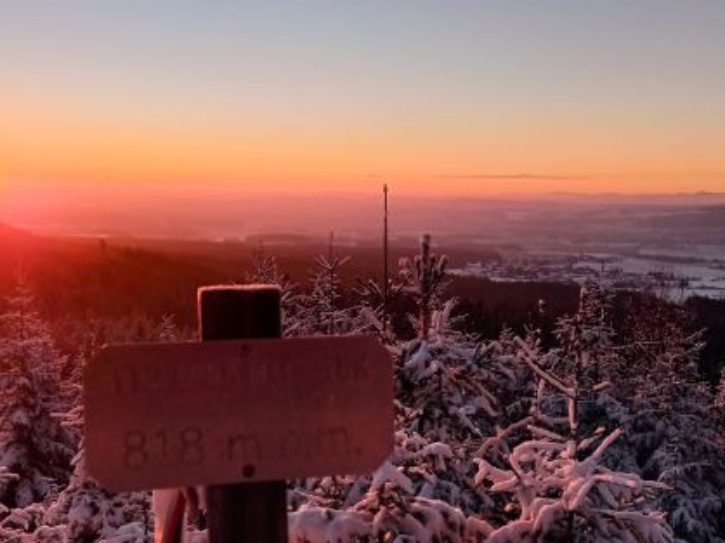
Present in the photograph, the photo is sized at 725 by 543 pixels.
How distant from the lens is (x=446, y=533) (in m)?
7.30

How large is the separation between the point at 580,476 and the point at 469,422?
3681 millimetres

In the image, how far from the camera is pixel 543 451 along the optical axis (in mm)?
7798

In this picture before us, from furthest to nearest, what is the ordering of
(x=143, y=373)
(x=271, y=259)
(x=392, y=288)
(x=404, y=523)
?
(x=271, y=259) → (x=392, y=288) → (x=404, y=523) → (x=143, y=373)

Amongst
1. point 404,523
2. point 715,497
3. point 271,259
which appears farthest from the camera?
point 715,497

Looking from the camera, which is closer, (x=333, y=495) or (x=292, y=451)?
(x=292, y=451)

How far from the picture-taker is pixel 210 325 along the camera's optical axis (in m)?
2.16

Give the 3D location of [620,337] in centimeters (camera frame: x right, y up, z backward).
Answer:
(1282, -333, -3902)

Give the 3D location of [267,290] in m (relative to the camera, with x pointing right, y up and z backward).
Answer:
(-0.27, -0.06, -2.22)

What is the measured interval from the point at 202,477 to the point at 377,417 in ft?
1.65

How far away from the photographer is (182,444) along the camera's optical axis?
2.04 meters

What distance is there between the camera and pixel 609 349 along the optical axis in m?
27.1

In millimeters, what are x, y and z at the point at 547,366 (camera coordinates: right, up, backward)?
(4621, -2412, -19540)

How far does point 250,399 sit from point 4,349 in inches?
714

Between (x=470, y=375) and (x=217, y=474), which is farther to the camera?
(x=470, y=375)

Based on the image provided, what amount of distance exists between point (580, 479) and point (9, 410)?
16834 mm

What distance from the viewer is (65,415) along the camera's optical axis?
16.0 metres

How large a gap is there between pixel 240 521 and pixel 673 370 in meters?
28.3

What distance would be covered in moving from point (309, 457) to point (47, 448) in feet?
63.8

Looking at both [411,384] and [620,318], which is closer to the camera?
[411,384]

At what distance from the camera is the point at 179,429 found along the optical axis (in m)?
2.04

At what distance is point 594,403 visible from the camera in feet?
80.9

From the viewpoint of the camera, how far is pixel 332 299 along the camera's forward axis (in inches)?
759
